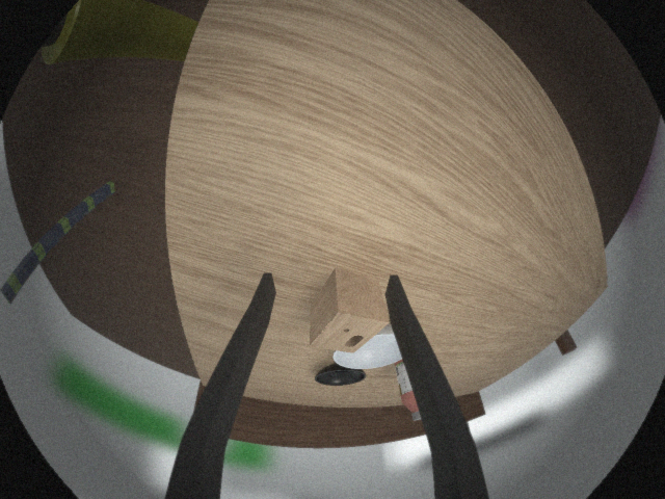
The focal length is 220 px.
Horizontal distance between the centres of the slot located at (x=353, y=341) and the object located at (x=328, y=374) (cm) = 20.7
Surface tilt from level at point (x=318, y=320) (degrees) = 90
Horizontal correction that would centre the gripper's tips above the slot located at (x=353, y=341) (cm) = 11.6
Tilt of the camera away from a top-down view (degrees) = 38
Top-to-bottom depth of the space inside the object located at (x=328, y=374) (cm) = 2.1
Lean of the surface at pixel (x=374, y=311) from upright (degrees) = 0
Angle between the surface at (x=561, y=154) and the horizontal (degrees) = 0
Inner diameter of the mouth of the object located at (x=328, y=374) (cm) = 8.7
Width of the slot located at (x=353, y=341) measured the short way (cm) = 1.2
